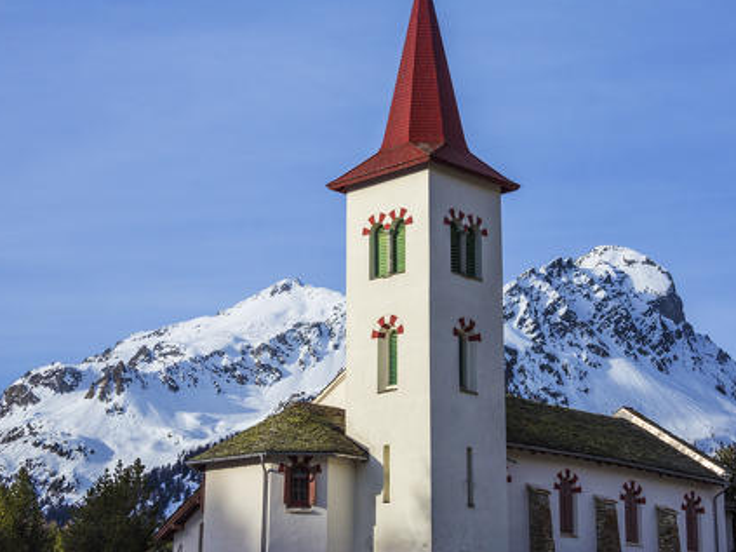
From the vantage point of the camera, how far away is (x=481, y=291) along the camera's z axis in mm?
49889

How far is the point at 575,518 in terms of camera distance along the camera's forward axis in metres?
52.7

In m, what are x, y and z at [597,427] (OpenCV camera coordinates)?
(10.42, 6.87, 59.66)

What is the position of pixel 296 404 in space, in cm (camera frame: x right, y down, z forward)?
(-273, 493, 5052)

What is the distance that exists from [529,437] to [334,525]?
31.3ft

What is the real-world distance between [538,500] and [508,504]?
1.53 meters

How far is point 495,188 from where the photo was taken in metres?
51.8

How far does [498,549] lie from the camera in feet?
156

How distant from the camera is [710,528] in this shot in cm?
6064

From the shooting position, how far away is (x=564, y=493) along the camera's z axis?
173ft

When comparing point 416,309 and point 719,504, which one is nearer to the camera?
point 416,309

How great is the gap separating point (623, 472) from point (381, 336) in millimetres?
13857

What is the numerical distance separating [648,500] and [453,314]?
48.8 feet

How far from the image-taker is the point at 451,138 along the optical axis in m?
51.2

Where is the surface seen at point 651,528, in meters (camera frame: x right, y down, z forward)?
(12.17, 10.82, 56.43)

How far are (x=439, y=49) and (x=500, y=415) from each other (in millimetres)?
15050

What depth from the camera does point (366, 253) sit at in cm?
5009

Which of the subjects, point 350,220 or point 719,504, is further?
point 719,504

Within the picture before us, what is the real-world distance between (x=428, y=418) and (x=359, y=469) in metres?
3.37

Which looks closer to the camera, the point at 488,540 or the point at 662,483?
the point at 488,540

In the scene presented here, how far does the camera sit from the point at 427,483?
45943mm
